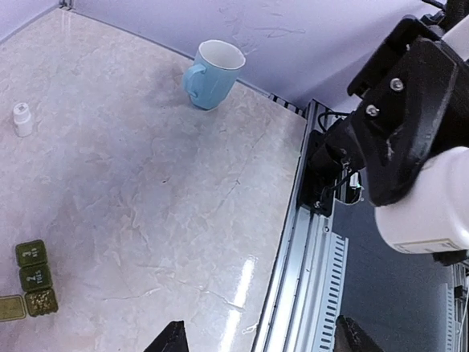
When the white bottle located at (458, 206) and the pale blue mug located at (207, 80) are slid together sideways, which edge of the white bottle located at (458, 206) makes contact, left or right?
Answer:
left
A list of the two items meant to run from left to right was accidentally written right to left. Which item heads that mistaken list, the pale blue mug located at (207, 80) or the white bottle located at (458, 206)?
Answer:
the white bottle
